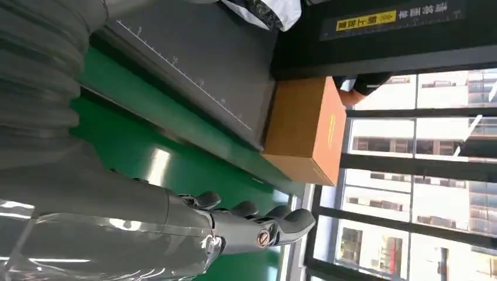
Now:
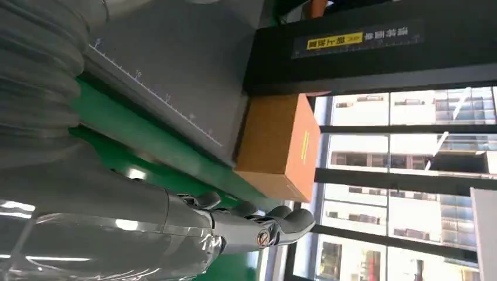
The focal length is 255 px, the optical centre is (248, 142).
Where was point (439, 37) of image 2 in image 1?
[483, 12]
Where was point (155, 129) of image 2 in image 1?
[188, 114]
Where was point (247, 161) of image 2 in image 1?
[274, 145]
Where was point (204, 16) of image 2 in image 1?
[233, 0]
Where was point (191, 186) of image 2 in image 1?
[219, 169]
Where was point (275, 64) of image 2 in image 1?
[303, 47]
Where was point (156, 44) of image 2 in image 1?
[190, 30]
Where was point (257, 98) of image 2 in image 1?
[284, 83]
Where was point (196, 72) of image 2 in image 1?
[226, 57]
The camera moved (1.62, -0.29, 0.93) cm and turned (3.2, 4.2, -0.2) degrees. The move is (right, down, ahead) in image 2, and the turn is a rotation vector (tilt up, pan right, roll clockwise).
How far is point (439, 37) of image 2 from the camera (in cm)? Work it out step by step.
Match in image 1: (483, 12)
Lens distortion: small
Corrected for the turn = (483, 12) rotated by (-3.2, -4.2, 0.2) degrees = (446, 37)
Shift in x = 446 - 439 = 7 px, too small to triangulate
Estimated depth ≈ 36.5 cm
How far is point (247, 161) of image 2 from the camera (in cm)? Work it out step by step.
Match in image 1: (274, 145)
Lens distortion: small
Corrected for the turn = (274, 145) rotated by (-3.2, -4.2, 0.2) degrees = (255, 159)
Shift in x = 255 - 247 = 8 px, too small to triangulate
Estimated depth ≈ 49.4 cm
